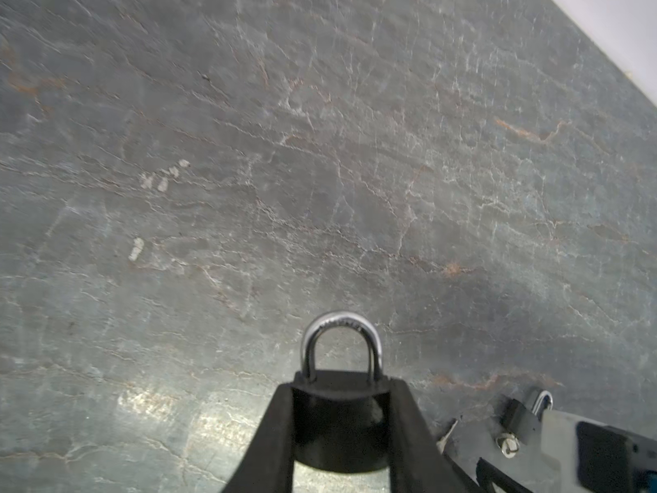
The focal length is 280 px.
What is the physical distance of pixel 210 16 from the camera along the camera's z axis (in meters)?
0.230

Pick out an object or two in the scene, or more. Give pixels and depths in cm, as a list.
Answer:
- padlock (339, 410): 8.0 cm

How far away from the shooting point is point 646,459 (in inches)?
5.71

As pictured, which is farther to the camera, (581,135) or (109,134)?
(581,135)

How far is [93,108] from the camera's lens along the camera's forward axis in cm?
20.5

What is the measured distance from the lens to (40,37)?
7.84 inches

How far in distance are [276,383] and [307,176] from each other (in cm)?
16.3

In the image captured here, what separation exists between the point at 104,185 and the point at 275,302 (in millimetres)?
147

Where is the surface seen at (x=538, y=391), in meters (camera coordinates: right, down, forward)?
(0.226, 0.146, 0.293)

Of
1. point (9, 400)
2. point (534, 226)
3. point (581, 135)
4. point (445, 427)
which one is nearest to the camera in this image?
point (9, 400)

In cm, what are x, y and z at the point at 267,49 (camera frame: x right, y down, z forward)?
(-5.3, -16.1, 24.1)

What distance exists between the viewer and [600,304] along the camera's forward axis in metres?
0.328

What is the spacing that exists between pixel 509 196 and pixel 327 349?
0.250 meters

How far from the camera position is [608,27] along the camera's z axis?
35.7 cm

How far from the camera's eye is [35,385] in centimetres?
18.6

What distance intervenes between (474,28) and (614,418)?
456 mm

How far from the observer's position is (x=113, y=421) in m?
0.195

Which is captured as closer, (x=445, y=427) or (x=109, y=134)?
(x=109, y=134)
